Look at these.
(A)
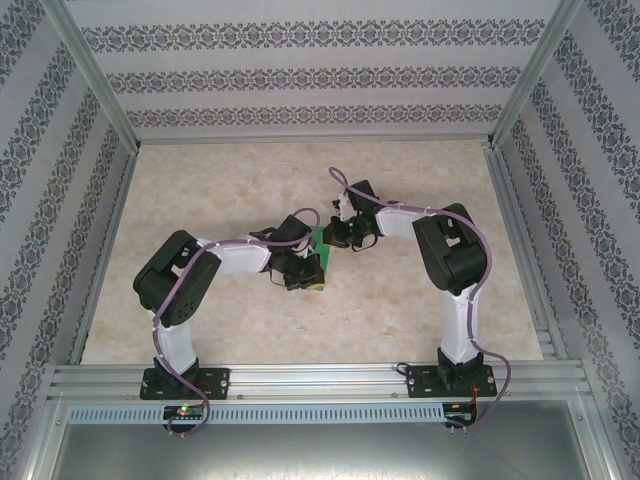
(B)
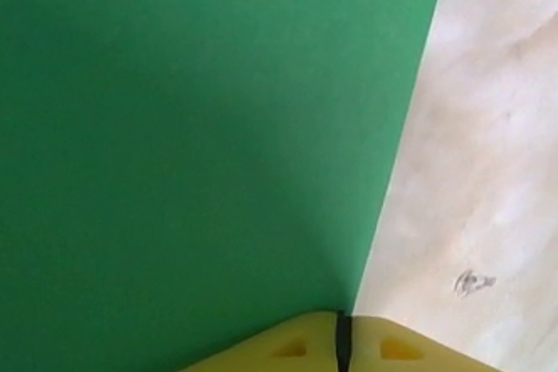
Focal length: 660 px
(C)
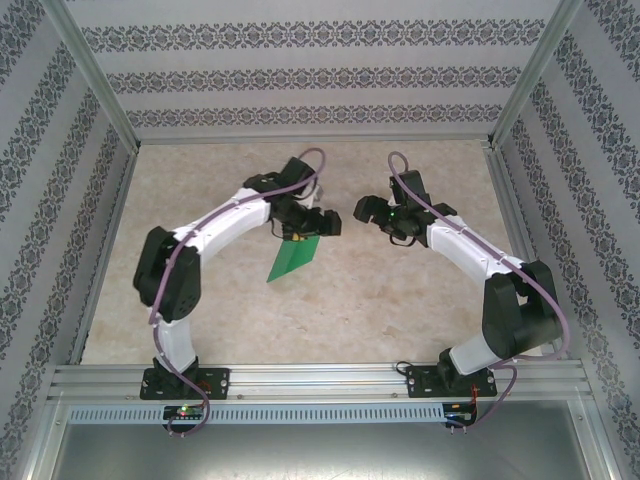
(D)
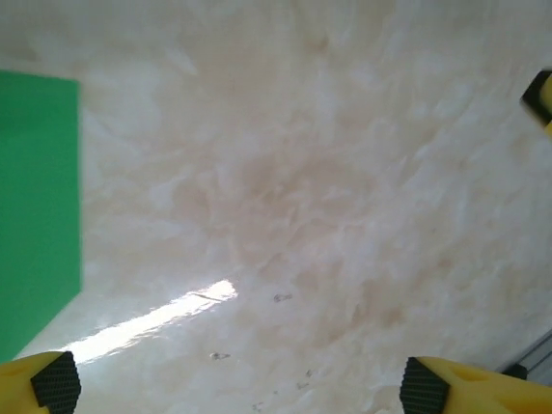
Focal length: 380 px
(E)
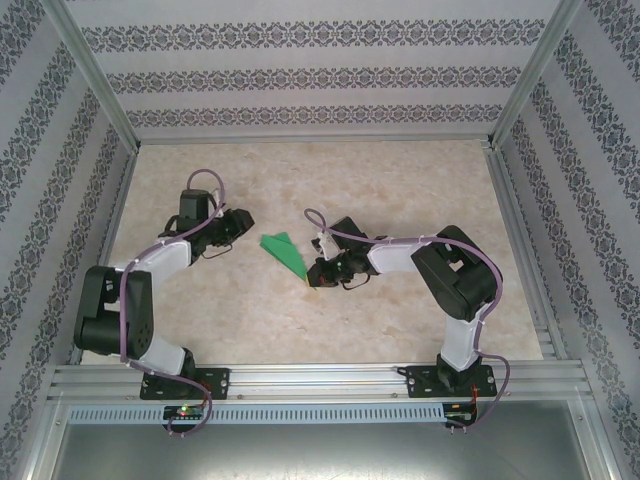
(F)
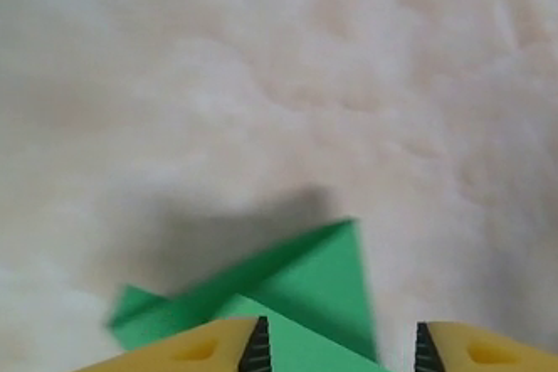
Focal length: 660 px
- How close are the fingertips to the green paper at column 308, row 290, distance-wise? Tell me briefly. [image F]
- About 0.104 metres straight-line.
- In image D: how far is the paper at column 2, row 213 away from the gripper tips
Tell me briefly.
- 0.128 metres.
